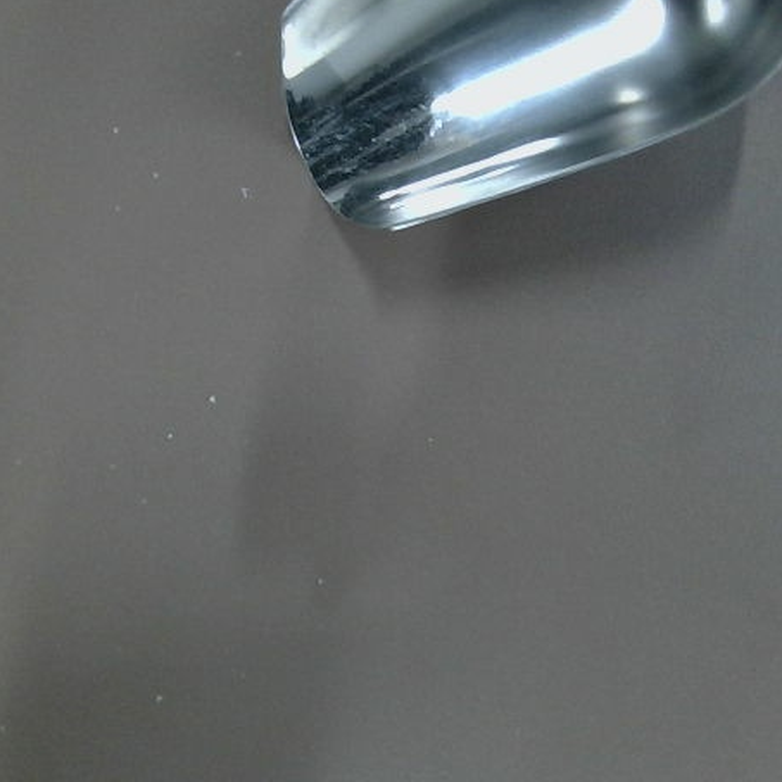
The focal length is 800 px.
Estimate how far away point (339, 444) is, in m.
0.23
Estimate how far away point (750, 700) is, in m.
0.22
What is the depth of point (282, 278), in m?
0.24
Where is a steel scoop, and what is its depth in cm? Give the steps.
Location: (456, 81)
Opposite edges: (285, 91), (750, 91)
Size in the image = 750 - 285 = 465 px
Physical size ≈ 12.4 cm
Distance = focal length * physical size / size in the image = 800 * 12.4 / 465 = 21.3 cm
